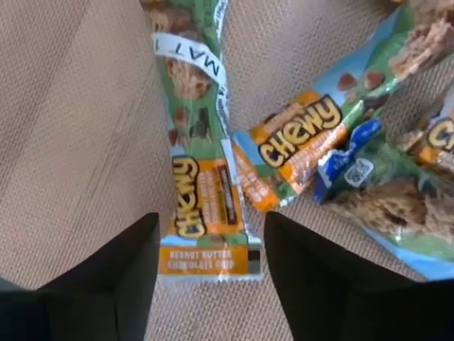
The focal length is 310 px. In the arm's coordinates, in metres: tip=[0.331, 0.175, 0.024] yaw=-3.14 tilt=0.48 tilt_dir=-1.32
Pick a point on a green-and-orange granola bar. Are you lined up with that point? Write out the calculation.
Green-and-orange granola bar: at (200, 205)
Spot straight below the gripper: (213, 222)
Error right in the picture ≈ -0.005 m
Error up in the picture ≈ 0.007 m
Picture right, in the arm's axes = (cos(yaw), sin(yaw)) = (cos(-3.14), sin(-3.14)) = (-1.000, -0.002)
Picture up, in the arm's axes = (-sin(yaw), cos(yaw)) = (0.002, -1.000)
Move = error right × picture right + error up × picture up = -0.005 × (-1.000, -0.002) + 0.007 × (0.002, -1.000) = (0.005, -0.007) m
Target = tip + move = (0.331, 0.175) + (0.005, -0.007) = (0.336, 0.168) m
Length of the move = √(0.005² + (-0.007)²) = 0.009 m
Lined up (within 0.02 m)? 0.009 < 0.02, so yes
